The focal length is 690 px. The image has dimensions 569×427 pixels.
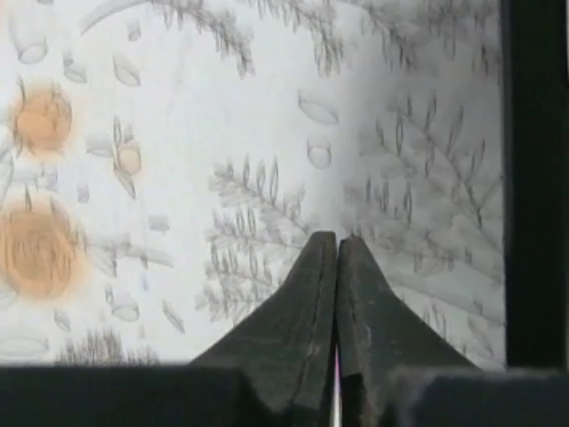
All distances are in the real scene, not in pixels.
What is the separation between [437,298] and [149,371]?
0.145 metres

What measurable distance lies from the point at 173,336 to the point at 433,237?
79 mm

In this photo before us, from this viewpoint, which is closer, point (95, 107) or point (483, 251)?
point (483, 251)

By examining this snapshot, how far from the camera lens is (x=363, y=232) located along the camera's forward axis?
6.94 inches

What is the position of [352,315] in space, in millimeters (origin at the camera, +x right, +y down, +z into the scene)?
(10, 14, 97)

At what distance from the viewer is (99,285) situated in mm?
205

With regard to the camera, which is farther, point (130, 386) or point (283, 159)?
point (283, 159)

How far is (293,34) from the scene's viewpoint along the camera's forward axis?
0.568ft

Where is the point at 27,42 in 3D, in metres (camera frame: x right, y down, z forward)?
(-0.073, -0.049, 0.200)

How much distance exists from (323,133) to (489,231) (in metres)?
0.048

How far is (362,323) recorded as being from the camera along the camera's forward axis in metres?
0.093

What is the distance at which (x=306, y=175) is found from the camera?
17.9 centimetres

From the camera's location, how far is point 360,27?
16.7 cm

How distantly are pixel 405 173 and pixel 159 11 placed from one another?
0.078 meters

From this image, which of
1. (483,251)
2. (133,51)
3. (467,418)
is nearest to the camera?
(467,418)

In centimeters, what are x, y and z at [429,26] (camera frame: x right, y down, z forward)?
(3.5, -4.5, 16.1)

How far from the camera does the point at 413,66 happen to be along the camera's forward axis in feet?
0.540

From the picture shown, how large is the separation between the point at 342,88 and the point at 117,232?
77 mm

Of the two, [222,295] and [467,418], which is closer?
[467,418]

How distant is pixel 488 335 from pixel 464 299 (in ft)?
0.034

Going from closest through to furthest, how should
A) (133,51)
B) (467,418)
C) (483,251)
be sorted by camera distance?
(467,418) → (483,251) → (133,51)

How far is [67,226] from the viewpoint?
20.6 centimetres

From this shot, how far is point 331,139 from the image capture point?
0.175 meters
